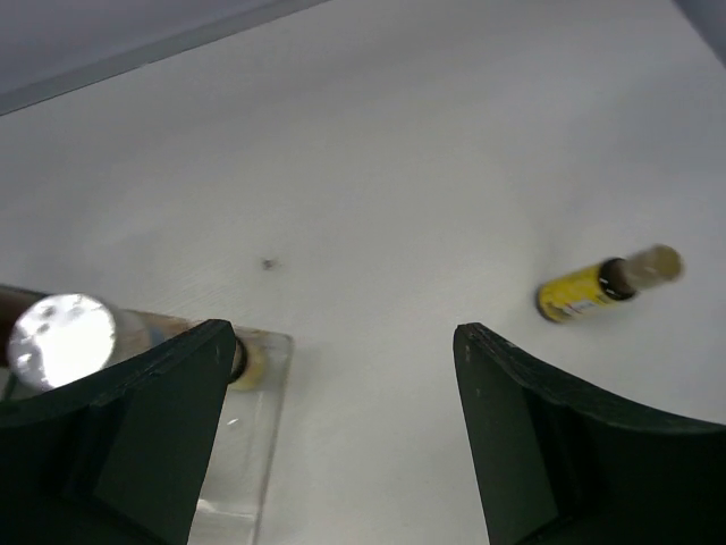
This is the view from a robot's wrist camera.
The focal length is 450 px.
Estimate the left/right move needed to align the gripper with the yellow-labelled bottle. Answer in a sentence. For the fingers to line up with the yellow-labelled bottle, the hand should shift 20.0 cm to the right.
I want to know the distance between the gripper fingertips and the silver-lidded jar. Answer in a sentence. Measured at the fingertips, my distance to the silver-lidded jar is 18.8 cm.
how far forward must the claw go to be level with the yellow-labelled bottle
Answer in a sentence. In the gripper's forward direction, the gap from the tips to the yellow-labelled bottle measures 13.3 cm.
